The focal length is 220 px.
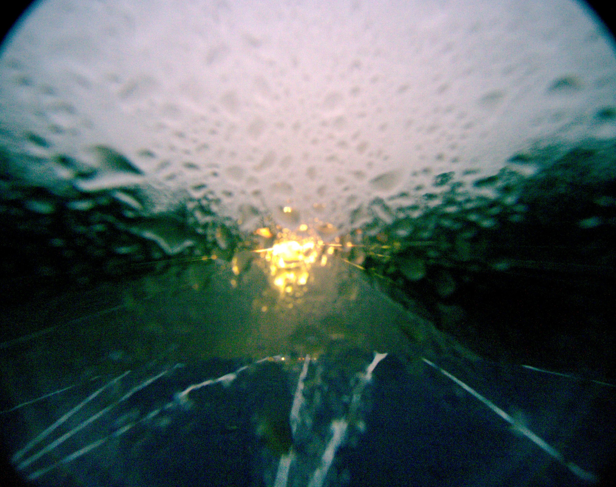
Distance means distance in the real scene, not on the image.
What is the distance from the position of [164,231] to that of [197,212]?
889 cm

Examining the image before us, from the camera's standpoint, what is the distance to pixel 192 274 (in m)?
13.5

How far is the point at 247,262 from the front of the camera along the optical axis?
20.6 m

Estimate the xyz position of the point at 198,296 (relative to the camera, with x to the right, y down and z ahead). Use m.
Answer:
(-3.78, 1.73, 7.36)

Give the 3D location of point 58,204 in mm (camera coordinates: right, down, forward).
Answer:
(-21860, -3605, 18836)

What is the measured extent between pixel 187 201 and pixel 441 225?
6001 centimetres

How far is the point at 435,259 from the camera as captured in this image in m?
7.43

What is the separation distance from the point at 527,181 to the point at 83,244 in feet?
190

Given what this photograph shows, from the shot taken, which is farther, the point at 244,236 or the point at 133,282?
the point at 244,236

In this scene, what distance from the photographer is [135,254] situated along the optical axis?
35713mm

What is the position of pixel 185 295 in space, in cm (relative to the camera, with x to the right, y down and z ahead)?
(-435, 174, 758)

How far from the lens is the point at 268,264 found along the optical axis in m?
18.5

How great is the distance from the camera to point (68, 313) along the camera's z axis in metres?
5.97

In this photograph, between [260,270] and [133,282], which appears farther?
[260,270]

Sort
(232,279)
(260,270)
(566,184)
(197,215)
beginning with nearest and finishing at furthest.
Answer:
(232,279) → (260,270) → (566,184) → (197,215)

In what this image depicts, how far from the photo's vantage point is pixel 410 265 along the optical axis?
8566 mm

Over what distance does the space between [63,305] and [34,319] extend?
4.95ft

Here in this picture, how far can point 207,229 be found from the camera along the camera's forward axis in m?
57.5

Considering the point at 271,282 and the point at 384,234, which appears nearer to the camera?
the point at 271,282

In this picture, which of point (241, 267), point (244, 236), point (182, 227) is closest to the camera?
point (241, 267)

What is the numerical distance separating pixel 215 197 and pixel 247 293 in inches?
2265

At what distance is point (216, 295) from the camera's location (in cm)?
761

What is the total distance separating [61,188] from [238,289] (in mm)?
24158
